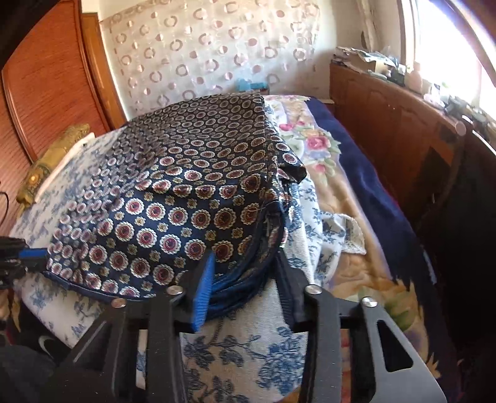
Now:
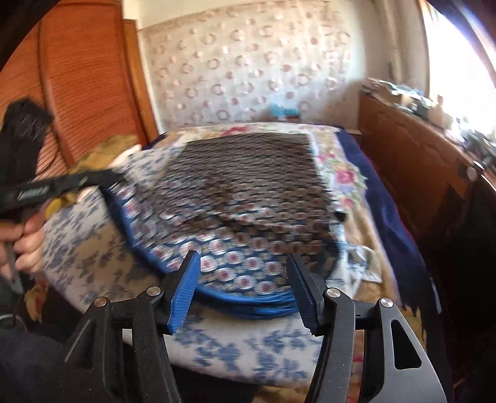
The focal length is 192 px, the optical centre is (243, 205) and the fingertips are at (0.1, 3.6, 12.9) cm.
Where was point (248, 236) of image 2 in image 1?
[165, 207]
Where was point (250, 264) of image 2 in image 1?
[163, 247]
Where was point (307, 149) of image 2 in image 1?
[256, 103]
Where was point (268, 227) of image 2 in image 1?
[190, 192]
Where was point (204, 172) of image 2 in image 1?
[142, 144]
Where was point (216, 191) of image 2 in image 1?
[146, 160]
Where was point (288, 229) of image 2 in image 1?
[215, 192]
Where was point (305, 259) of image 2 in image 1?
[237, 233]
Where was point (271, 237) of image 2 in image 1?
[195, 205]
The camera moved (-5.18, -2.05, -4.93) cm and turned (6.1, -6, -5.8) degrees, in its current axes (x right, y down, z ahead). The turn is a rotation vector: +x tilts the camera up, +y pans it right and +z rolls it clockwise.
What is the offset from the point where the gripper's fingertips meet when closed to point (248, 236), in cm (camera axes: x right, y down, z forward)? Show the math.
Match in image 1: (165, 207)
Lens distortion: small
With the camera's turn undone = (165, 207) rotated by (-6.1, 6, 5.8) degrees = (186, 220)
Shift in x = 186 - 248 = -62 px
Pixels from centre = 186 - 243 = -57 px
Depth = (focal length * move right - pixels from centre * move ahead) / shift = (192 * (-5.18) - (-57) * (-4.93)) / (-62) = (-994.56 - 281.01) / (-62) = -1275.57 / (-62) = 20.6 cm
Right of the camera = (x - centre x) * depth / focal length = (248 - 243) * 20.6 / 192 = 0.5 cm
Down from the camera = (y - centre y) * depth / focal length = (236 - 205) * 20.6 / 192 = 3.3 cm
From the fingertips = (right, down, depth) - fingertips = (0.5, 3.3, 20.6) - (0.1, 3.6, 12.9) = (0.4, -0.3, 7.7) cm
Between the fingers? no
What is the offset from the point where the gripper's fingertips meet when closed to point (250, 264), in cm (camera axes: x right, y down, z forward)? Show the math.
Match in image 1: (163, 247)
Lens distortion: small
With the camera's turn undone = (163, 247) rotated by (-6.1, 6, 5.8) degrees = (179, 260)
Shift in x = 179 - 250 = -71 px
Pixels from centre = 179 - 243 = -64 px
Depth = (focal length * move right - pixels from centre * move ahead) / shift = (192 * (-5.18) - (-64) * (-4.93)) / (-71) = (-994.56 - 315.52) / (-71) = -1310.08 / (-71) = 18.5 cm
Right of the camera: about 0.7 cm
Down from the camera: about 6.0 cm
From the fingertips = (right, down, depth) - fingertips = (0.7, 6.0, 18.5) - (0.1, 3.6, 12.9) = (0.6, 2.4, 5.6) cm
Between the fingers? no
